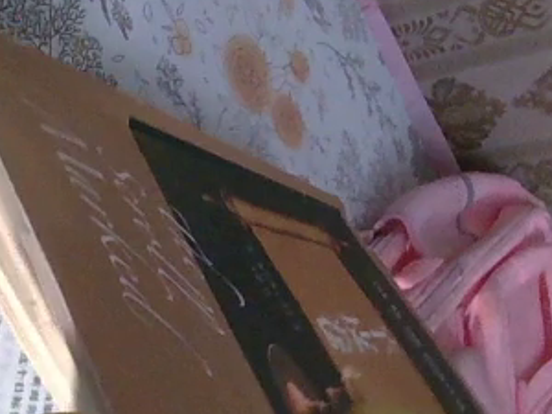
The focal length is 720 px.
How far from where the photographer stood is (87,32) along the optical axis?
0.272 metres

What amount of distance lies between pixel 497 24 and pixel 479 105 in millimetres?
69

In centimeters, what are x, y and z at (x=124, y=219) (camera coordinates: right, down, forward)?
(-3.2, 0.3, 14.9)

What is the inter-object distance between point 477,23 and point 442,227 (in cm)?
15.1

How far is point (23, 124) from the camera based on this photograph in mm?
143

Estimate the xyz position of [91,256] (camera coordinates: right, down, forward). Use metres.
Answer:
(-0.034, 0.009, 0.129)

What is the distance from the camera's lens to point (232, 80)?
0.353 m

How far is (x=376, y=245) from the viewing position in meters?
0.427

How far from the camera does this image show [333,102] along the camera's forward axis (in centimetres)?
44.2

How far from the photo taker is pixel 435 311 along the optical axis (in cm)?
40.7

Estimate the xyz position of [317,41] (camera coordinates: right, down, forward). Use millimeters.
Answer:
(24, -100, 436)

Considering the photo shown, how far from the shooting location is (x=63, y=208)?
13.5 cm

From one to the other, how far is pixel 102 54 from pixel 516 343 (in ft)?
1.214

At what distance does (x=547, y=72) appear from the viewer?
0.520 m

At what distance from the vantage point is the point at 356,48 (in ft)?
1.578
